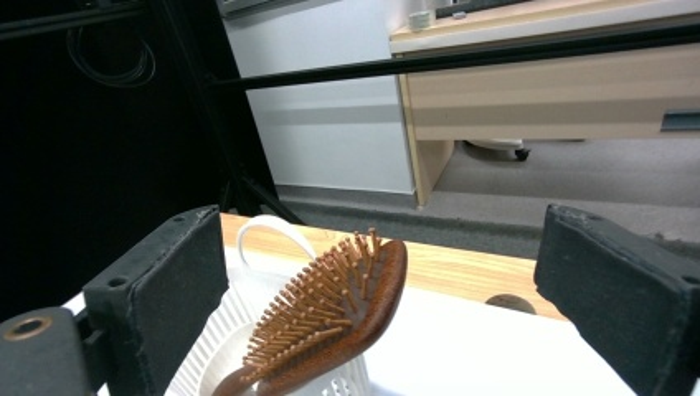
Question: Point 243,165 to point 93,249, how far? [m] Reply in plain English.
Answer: The segment joining point 243,165 and point 93,249 has a length of 0.64 metres.

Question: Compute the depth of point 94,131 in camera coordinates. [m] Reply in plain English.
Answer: The distance between the lens and point 94,131 is 1.25 metres.

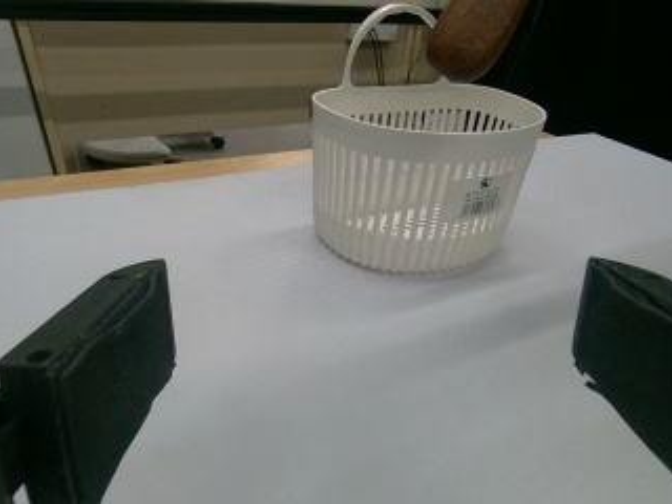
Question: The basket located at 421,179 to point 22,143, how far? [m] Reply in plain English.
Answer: The segment joining the basket located at 421,179 and point 22,143 has a length of 1.32 metres.

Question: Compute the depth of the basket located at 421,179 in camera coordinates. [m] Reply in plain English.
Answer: The distance between the lens and the basket located at 421,179 is 0.27 metres.

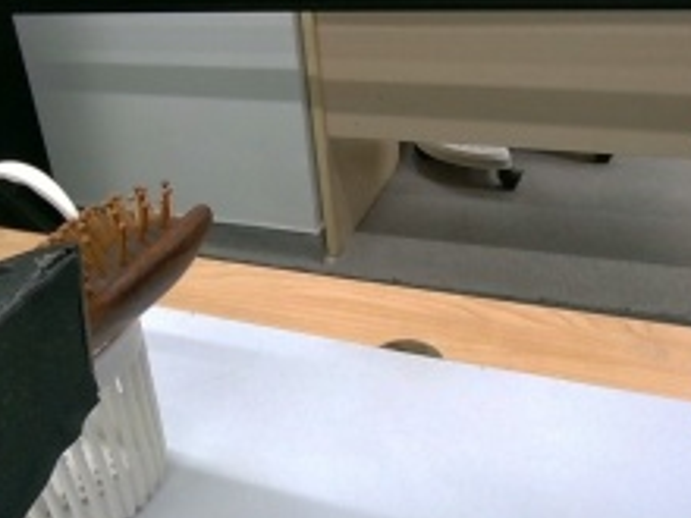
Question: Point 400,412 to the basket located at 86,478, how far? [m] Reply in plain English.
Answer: The segment joining point 400,412 and the basket located at 86,478 has a length of 0.16 metres.

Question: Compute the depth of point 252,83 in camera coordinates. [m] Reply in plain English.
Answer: The distance between the lens and point 252,83 is 1.52 metres.

